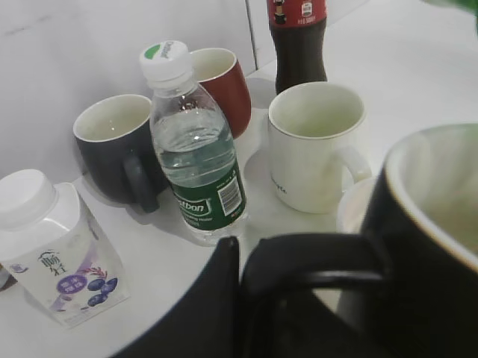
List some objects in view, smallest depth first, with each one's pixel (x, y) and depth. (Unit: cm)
white yogurt bottle: [51, 243]; 24.0 cm
clear plastic water bottle: [193, 144]; 25.9 cm
white mug: [315, 130]; 36.0 cm
cola bottle: [297, 27]; 37.8 cm
black mug: [113, 135]; 38.2 cm
red mug: [219, 71]; 44.0 cm

